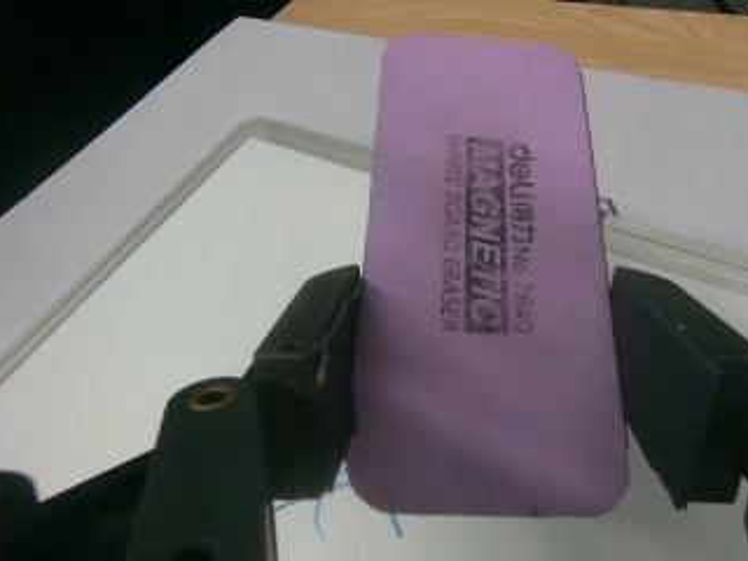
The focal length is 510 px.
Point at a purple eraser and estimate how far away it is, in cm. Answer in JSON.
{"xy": [487, 438], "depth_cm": 8.6}
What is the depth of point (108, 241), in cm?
33.9
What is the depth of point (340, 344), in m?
0.081
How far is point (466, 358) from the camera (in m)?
0.090
